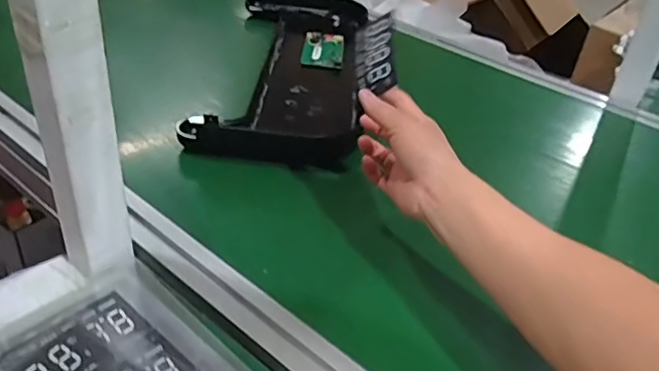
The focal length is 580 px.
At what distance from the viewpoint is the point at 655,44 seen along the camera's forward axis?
33.63 inches

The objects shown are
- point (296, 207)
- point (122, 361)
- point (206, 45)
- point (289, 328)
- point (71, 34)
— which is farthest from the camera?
point (206, 45)

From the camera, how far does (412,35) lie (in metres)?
0.96

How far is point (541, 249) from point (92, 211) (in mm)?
322

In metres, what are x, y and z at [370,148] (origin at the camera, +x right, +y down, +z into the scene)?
(0.037, -0.033, 0.521)

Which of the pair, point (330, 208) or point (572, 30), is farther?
point (572, 30)

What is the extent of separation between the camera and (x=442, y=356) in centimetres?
44.8

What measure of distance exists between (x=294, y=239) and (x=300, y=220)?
0.091ft

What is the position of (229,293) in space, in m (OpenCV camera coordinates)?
(-0.082, 0.088, 0.470)

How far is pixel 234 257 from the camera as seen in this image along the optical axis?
0.51 m

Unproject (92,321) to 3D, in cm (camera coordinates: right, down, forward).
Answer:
(-17.6, 10.0, 42.7)

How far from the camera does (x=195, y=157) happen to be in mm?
633

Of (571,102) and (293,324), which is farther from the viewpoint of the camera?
(571,102)

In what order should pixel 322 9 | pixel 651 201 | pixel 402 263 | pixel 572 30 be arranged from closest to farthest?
pixel 402 263
pixel 651 201
pixel 322 9
pixel 572 30

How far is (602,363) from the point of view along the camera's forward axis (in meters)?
0.33

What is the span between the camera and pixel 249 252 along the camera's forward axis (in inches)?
20.43

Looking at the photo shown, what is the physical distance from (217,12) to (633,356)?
1.39 meters

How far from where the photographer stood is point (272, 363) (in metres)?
0.42

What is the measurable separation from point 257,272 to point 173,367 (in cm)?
12.0

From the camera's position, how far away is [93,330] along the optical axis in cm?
42.0

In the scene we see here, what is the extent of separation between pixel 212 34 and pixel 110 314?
4.069 feet

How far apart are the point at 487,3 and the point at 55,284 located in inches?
87.15

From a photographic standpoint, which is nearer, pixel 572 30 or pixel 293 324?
pixel 293 324
